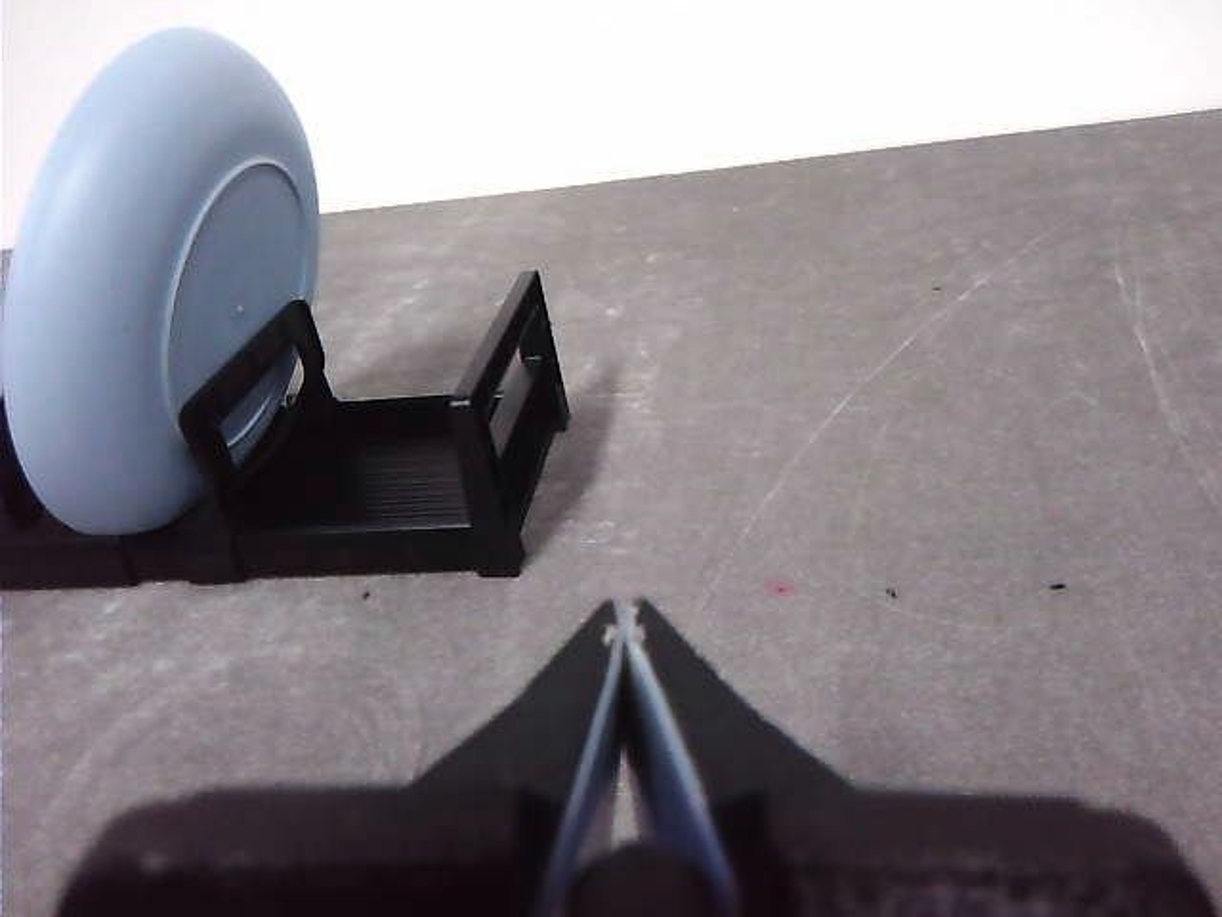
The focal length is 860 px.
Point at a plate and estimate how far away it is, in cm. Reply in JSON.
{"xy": [167, 237], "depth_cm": 27.7}
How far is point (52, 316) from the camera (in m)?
0.254
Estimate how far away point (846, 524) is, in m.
0.325
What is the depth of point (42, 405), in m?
0.263
